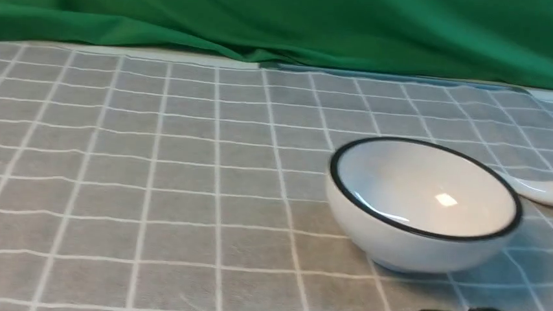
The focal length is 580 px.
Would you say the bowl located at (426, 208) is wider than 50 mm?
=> yes
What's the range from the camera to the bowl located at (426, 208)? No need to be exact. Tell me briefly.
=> 369 mm.
